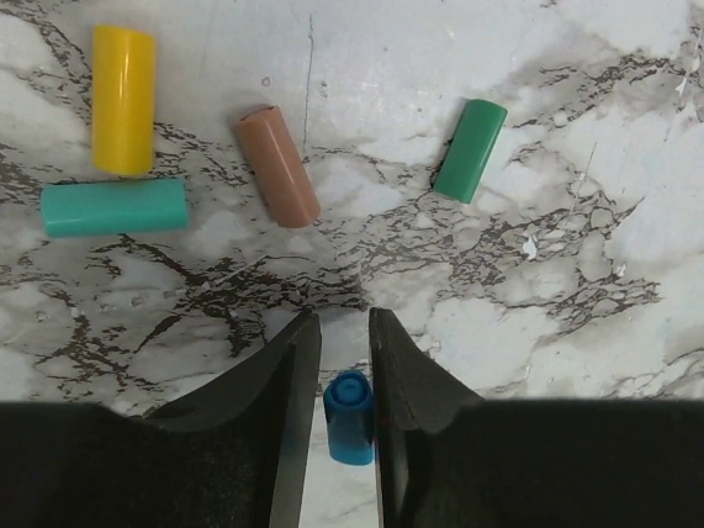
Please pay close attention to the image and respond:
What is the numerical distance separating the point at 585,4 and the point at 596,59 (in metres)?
0.019

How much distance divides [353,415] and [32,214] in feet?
0.296

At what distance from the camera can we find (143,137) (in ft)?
0.358

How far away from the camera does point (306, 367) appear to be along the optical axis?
13.8 cm

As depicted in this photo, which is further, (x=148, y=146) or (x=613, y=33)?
(x=613, y=33)

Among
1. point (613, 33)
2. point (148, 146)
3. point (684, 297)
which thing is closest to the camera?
point (148, 146)

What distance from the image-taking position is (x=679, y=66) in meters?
0.174

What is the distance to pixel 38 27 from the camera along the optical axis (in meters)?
0.102

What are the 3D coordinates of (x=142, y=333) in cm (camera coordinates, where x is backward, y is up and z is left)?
(-13.4, -1.9, 5.7)

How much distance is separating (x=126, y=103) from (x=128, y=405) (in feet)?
0.277

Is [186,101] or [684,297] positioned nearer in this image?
[186,101]

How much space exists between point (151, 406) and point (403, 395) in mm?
91

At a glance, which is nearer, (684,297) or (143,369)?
(143,369)

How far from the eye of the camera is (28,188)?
112 millimetres

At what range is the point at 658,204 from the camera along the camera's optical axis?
197 mm

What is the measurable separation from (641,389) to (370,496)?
152 mm

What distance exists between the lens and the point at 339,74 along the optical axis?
0.129 metres

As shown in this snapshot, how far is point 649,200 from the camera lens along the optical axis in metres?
0.194

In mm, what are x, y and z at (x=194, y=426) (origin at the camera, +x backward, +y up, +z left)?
(-62, -21, 20)

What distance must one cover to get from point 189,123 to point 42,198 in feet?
0.120

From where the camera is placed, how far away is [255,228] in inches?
5.33

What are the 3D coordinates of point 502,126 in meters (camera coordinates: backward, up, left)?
(-0.154, 0.045, -0.049)

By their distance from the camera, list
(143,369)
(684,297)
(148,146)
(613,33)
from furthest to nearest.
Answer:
(684,297) → (613,33) → (143,369) → (148,146)
